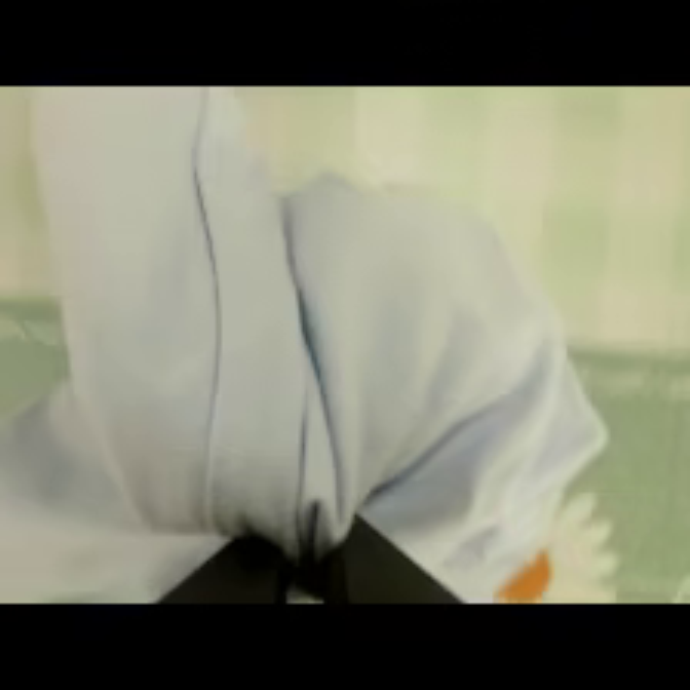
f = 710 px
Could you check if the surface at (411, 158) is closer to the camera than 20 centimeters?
no
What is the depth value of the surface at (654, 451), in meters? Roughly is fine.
0.45 meters
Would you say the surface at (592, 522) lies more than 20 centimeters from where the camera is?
yes
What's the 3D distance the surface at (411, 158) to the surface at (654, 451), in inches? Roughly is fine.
9 inches
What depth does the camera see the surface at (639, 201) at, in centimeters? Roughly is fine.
44 centimeters
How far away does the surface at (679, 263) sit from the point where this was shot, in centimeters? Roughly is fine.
44 centimeters
